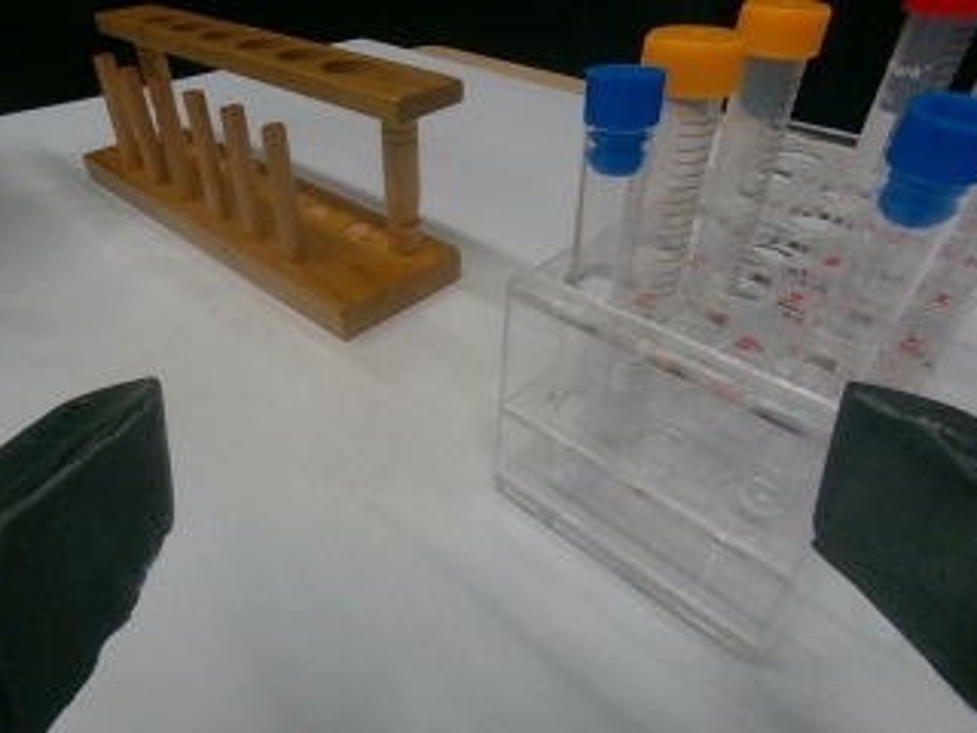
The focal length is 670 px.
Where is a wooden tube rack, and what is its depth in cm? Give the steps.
Pixel: (346, 261)
Edge pixels: (246, 276), (303, 42)
Span in the image = sqrt((303 - 246)^2 + (276 - 42)^2) = 241 px
Real span ≈ 10.4 cm
Distance from the camera = focal length * real span / span in the image = 670 * 10.4 / 241 = 28.9 cm
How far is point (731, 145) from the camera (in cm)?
18.5
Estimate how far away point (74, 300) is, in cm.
28.9
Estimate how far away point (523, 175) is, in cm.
38.9
